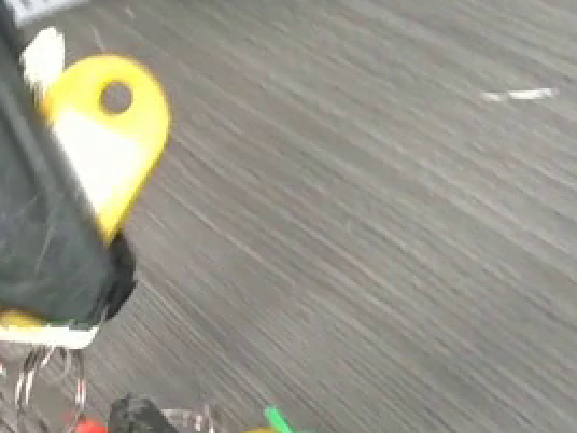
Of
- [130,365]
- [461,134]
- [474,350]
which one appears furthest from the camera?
[461,134]

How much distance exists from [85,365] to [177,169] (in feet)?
0.320

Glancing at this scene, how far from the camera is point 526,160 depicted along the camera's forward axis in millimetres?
366

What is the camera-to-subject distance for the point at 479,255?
13.68 inches

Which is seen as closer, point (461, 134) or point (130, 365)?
point (130, 365)

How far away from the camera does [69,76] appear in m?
0.152

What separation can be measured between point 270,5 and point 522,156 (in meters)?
0.141

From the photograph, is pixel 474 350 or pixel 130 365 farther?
pixel 130 365

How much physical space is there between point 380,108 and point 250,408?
0.136 meters

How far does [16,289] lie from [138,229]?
0.244 metres

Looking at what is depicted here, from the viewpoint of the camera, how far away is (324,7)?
436mm

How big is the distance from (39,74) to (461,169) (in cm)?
23.9

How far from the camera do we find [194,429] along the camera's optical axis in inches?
12.95

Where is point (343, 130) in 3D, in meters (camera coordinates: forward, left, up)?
(0.394, -0.019, 0.034)

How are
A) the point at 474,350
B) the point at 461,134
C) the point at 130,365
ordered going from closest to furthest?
the point at 474,350 < the point at 130,365 < the point at 461,134

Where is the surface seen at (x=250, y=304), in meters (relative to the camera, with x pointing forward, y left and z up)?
(0.355, 0.015, -0.033)

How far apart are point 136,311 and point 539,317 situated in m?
0.142

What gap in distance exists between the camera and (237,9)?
0.449m

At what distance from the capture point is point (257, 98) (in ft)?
1.359

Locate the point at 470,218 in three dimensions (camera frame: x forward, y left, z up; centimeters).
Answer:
(35.7, -6.1, -0.2)

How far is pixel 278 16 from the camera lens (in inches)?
17.30

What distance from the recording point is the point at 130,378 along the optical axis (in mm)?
347
